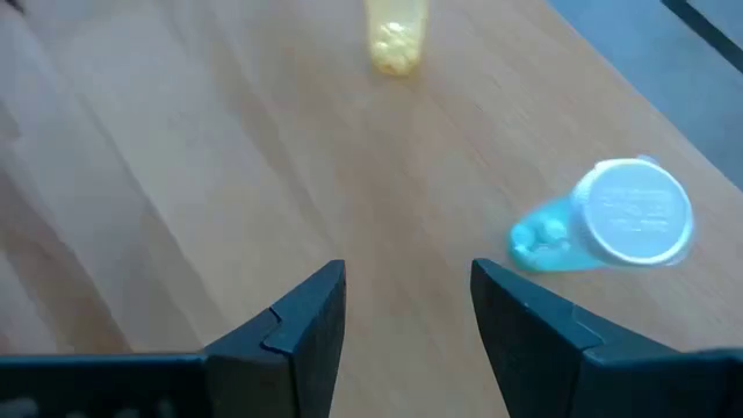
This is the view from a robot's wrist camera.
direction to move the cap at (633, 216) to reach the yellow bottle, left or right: left
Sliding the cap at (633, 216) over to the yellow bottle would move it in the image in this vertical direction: up.
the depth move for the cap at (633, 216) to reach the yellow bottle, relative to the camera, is farther
